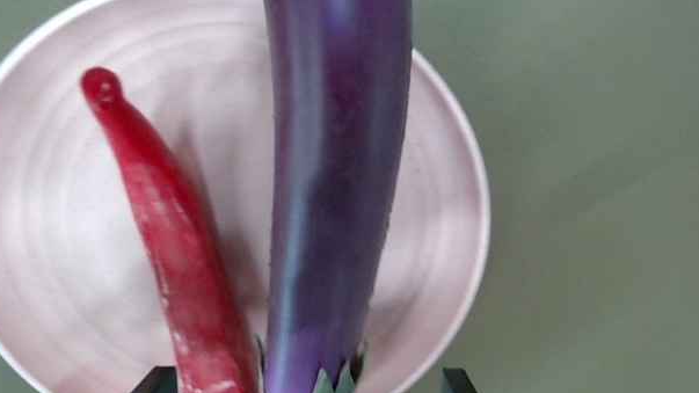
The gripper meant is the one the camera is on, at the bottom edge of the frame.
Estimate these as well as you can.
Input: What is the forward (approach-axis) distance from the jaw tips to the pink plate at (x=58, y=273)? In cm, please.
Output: Moving straight along its axis, the tool tip reaches the level of the pink plate at (x=58, y=273) after 2.1 centimetres.
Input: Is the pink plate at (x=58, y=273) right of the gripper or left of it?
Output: Relative to the gripper, the pink plate at (x=58, y=273) is on the left.
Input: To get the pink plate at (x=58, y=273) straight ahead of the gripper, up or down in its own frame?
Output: To aim directly at the pink plate at (x=58, y=273), the end effector must shift, in its own frame, up.
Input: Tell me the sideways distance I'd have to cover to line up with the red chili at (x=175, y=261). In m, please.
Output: The horizontal offset in the image from the tool tip to the red chili at (x=175, y=261) is 0.050 metres to the left.
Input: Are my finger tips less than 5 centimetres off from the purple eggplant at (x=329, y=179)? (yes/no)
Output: no
